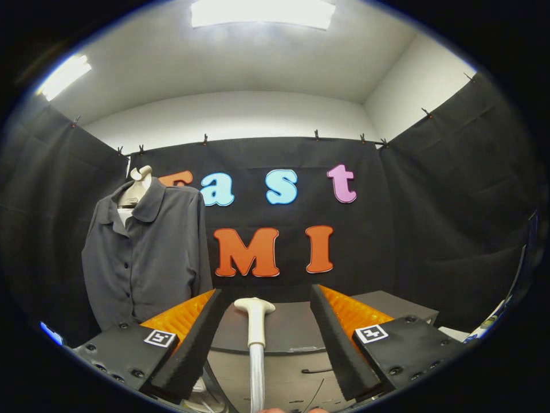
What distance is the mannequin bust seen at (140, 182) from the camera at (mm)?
The mannequin bust seen at (140, 182) appears at a camera distance of 494 mm.
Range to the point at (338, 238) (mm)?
The estimated depth of the point at (338, 238) from the camera is 1111 mm.
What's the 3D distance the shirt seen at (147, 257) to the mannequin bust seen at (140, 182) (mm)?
The vector from the shirt seen at (147, 257) to the mannequin bust seen at (140, 182) has a length of 285 mm.
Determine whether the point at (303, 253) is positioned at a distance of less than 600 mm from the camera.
No.
